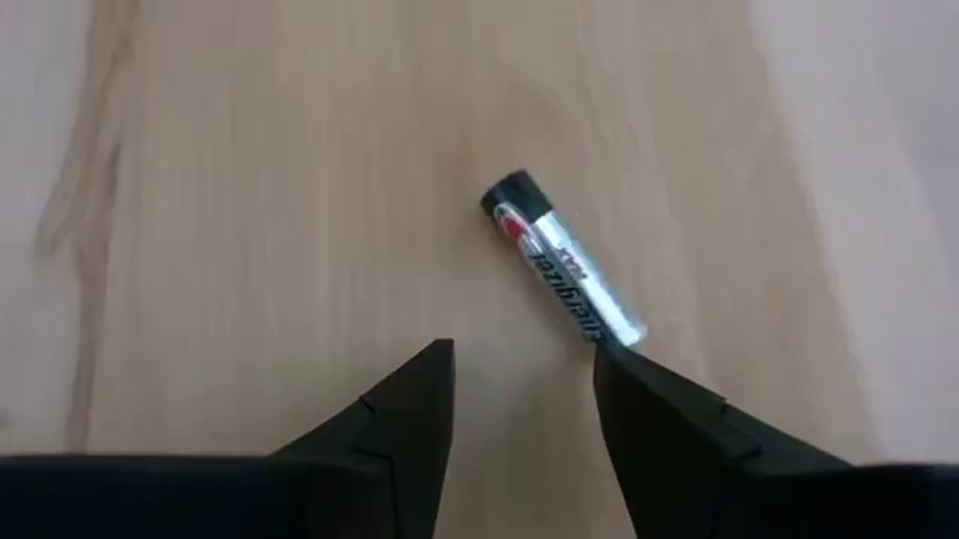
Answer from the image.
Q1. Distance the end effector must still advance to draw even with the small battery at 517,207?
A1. 11 mm

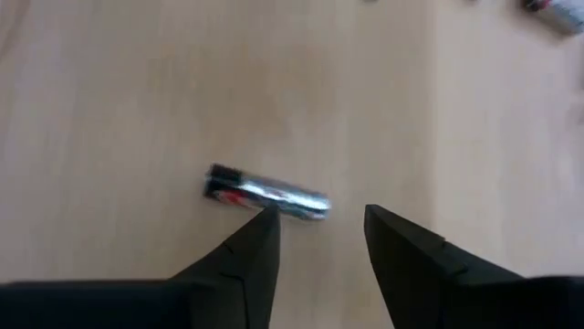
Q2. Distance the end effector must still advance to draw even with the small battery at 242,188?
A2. 8 mm

